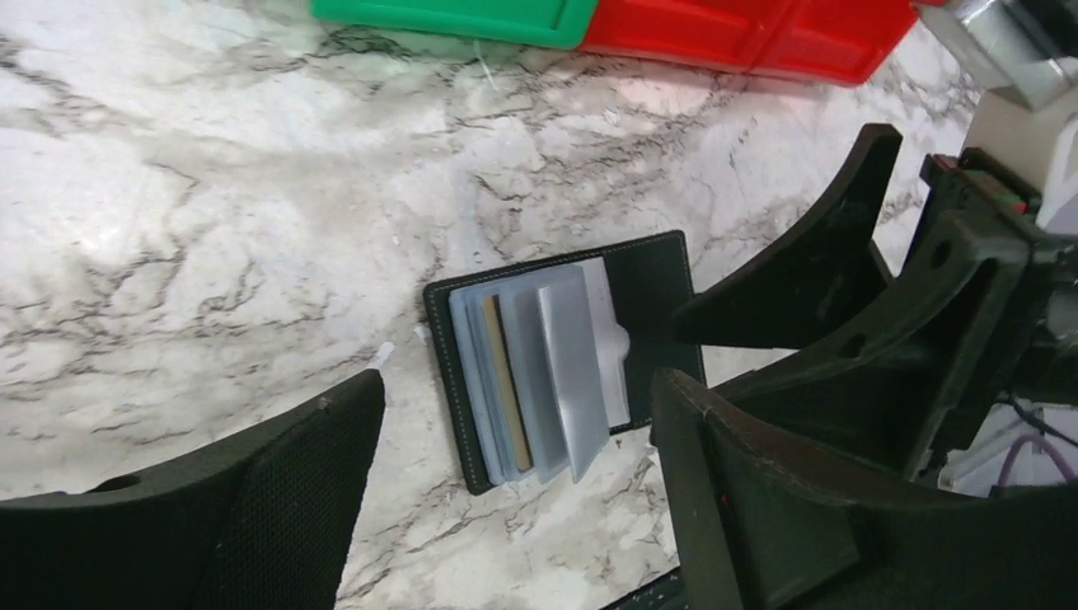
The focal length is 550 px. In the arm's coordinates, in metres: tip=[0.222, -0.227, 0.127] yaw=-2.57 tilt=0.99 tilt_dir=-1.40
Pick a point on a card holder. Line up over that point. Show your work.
Card holder: pixel (645, 261)
Where the gripper would land: (394, 353)
Offset right in the picture: about 0.140 m
Offset up in the picture: about 0.047 m
Picture right, in the arm's axes = (cos(yaw), sin(yaw)) = (cos(-2.57), sin(-2.57)) = (-0.841, -0.541)
Picture up, in the arm's axes = (-sin(yaw), cos(yaw)) = (0.541, -0.841)
Move = offset right * picture right + offset up * picture up = 0.140 * (-0.841, -0.541) + 0.047 * (0.541, -0.841) = (-0.092, -0.115) m
Target = tip + move = (0.222, -0.227) + (-0.092, -0.115) = (0.130, -0.342) m
Length of the move = sqrt((-0.092)^2 + (-0.115)^2) = 0.147 m
Lined up to begin with (within 0.02 m)? 0.147 >= 0.02, so no
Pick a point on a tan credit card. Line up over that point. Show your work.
Tan credit card: pixel (492, 314)
Where the gripper would land: (394, 353)
Offset right in the picture: about 0.042 m
Offset up in the picture: about 0.017 m
Picture right, in the arm's axes = (cos(yaw), sin(yaw)) = (cos(-2.57), sin(-2.57)) = (-0.841, -0.541)
Picture up, in the arm's axes = (-sin(yaw), cos(yaw)) = (0.541, -0.841)
Move = offset right * picture right + offset up * picture up = 0.042 * (-0.841, -0.541) + 0.017 * (0.541, -0.841) = (-0.026, -0.037) m
Target = tip + move = (0.222, -0.227) + (-0.026, -0.037) = (0.196, -0.264) m
Length of the move = sqrt((-0.026)^2 + (-0.037)^2) = 0.045 m
Lined up to begin with (within 0.02 m)? 0.045 >= 0.02, so no
